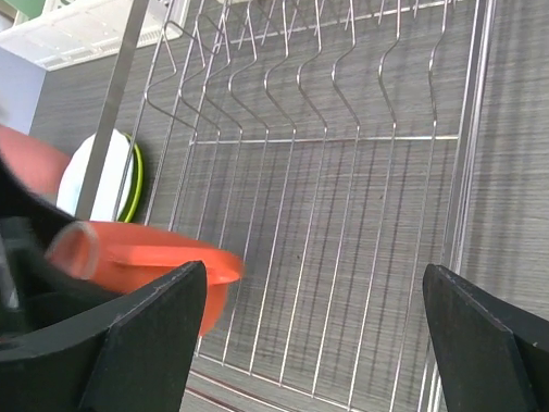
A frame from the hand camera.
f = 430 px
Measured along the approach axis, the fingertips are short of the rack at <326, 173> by 185 mm.
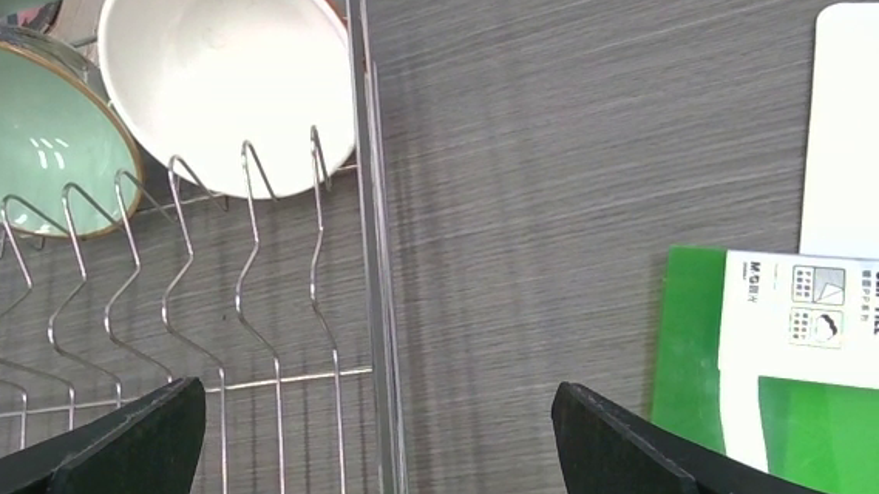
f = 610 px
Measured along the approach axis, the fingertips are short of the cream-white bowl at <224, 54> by 181 mm.
